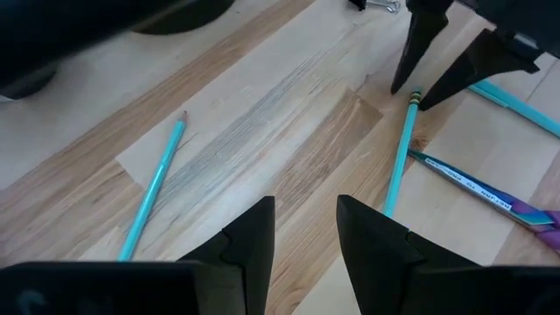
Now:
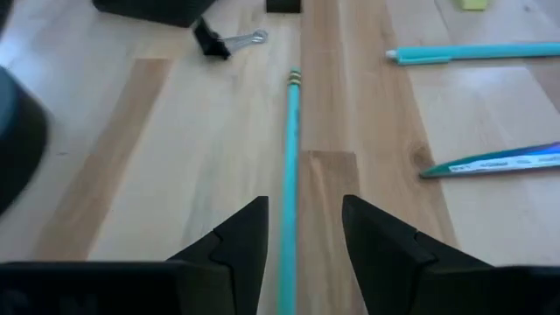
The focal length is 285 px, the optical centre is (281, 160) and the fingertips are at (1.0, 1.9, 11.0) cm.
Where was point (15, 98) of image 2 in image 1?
out of view
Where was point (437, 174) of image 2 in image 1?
[416, 156]
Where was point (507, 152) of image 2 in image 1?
[464, 174]
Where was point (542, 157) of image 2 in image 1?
[484, 191]
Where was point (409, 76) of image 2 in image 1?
[466, 99]
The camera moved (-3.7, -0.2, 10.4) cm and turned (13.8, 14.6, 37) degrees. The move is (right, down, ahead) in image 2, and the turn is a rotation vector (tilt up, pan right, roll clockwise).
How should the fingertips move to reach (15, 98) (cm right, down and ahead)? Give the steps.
Match in image 1: out of view, so can't triangulate
Depth by eye ≈ 16.2 cm
Right of the camera ≈ -15.4 cm
Down from the camera ≈ -3.6 cm
From the fingertips = (right, down, depth) - fingertips = (-15.4, -3.6, 16.2) - (1.0, 1.9, 11.0) = (-16.4, -5.5, 5.2) cm
Between the fingers? no
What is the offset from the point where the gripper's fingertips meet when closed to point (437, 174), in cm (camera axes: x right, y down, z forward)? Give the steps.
Match in image 1: (416, 156)
Lens distortion: small
Without the rotation = (416, 156) rotated by (-13.8, -14.6, -37) degrees = (333, 166)
Disparity in x = 333 - 437 = -104 px
Pixels from centre = 333 - 281 = 52 px
Depth = (focal length × move right - pixels from centre × move ahead) / disparity = (285 × (-3.7) - 52 × 10.4) / (-104) = (-1054.5 - 540.8) / (-104) = -1595.3 / (-104) = 15.3 cm
Right of the camera = (x - centre x) × depth / focal length = (437 - 281) × 15.3 / 285 = 8.4 cm
Down from the camera = (y - centre y) × depth / focal length = (174 - 160) × 15.3 / 285 = 0.8 cm
From the fingertips = (right, down, depth) - fingertips = (8.4, 0.8, 15.3) - (1.0, 1.9, 11.0) = (7.4, -1.1, 4.3) cm
Between the fingers? no
